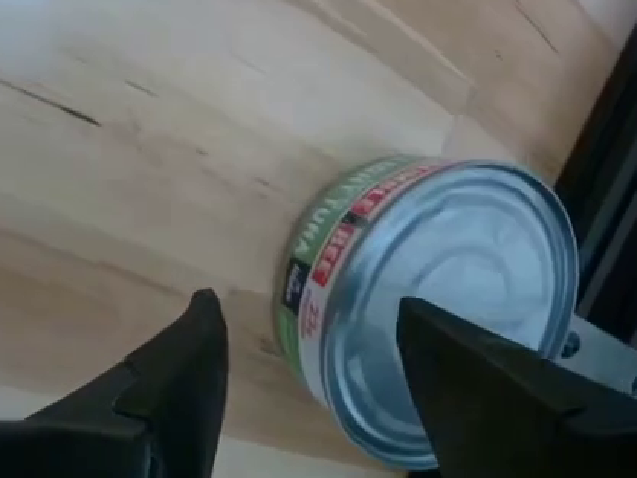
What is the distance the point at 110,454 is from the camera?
4.6 cm

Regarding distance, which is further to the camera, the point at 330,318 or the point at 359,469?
the point at 359,469

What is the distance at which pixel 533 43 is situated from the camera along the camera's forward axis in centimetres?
17.0

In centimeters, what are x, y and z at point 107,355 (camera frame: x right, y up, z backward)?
(-5.5, -3.0, -12.3)

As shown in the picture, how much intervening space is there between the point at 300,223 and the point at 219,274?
0.089 ft

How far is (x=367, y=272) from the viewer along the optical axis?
0.388ft

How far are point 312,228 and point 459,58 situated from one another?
2.90 inches

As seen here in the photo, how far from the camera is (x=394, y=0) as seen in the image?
0.459 feet

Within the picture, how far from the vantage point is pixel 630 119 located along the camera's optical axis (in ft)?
0.599

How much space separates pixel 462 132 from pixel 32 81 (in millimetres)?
125

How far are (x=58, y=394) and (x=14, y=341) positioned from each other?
0.72 inches

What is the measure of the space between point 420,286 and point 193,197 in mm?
62

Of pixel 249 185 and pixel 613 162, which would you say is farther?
pixel 613 162

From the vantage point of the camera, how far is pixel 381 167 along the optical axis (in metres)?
0.139

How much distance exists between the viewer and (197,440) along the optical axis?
0.250 ft

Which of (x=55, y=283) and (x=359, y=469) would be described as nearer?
(x=55, y=283)

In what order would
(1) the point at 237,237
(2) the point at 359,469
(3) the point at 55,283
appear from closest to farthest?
(3) the point at 55,283, (1) the point at 237,237, (2) the point at 359,469

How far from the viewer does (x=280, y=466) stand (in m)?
0.160

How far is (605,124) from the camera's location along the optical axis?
0.186 metres

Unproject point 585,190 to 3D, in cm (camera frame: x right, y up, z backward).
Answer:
(9.5, 1.8, -18.5)

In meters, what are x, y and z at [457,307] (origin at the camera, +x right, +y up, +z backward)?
(0.036, -0.018, -0.132)

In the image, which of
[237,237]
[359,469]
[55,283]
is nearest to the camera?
[55,283]
